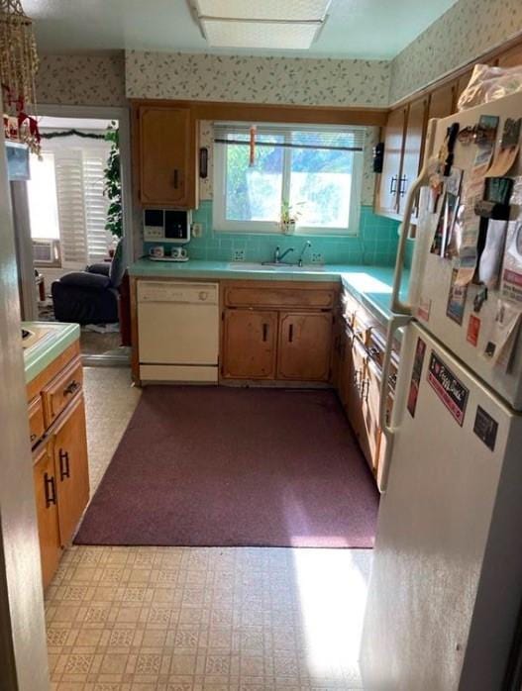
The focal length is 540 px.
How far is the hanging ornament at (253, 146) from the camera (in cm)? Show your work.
Edge pixels: (252, 126), (251, 167)
Actual size ≈ 32.4 cm
Size in pixels = √((252 − 251)² + (167 − 126)²) = 41 px
Depth = focal length × actual size / size in pixels = 540 × 32.4 / 41 = 426.7 cm
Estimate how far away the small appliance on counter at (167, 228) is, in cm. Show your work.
Edge pixels: (142, 226), (191, 225)
Actual size ≈ 38.0 cm
Size in pixels = √((191 − 142)² + (226 − 225)²) = 49 px
Depth = focal length × actual size / size in pixels = 540 × 38.0 / 49 = 418.8 cm
